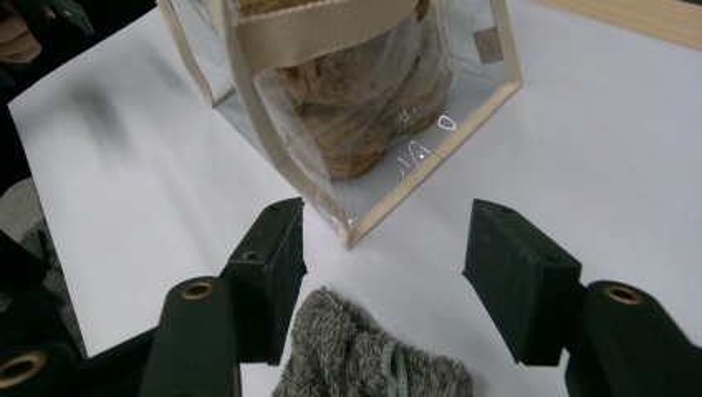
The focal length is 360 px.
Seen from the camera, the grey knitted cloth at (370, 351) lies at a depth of 0.20 m.
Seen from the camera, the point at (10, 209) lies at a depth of 1.46 m.
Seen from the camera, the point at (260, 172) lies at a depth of 0.33 m.
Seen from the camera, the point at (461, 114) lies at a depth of 0.30 m.
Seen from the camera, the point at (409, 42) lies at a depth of 0.21 m.
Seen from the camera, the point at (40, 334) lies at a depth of 0.37 m.
